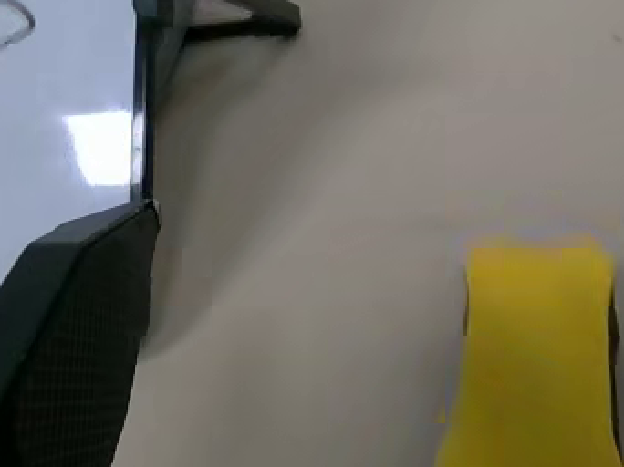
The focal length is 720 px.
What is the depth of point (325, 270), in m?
0.202
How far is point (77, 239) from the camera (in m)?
0.077
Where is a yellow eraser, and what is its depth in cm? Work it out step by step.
Location: (533, 389)
Opposite edges: (451, 408), (616, 405)
Size in pixels = √((616 − 451)² + (408 − 405)²) = 165 px
Actual size ≈ 3.2 cm
Distance = focal length × actual size / size in pixels = 720 × 3.2 / 165 = 14.0 cm
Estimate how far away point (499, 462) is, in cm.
13.7
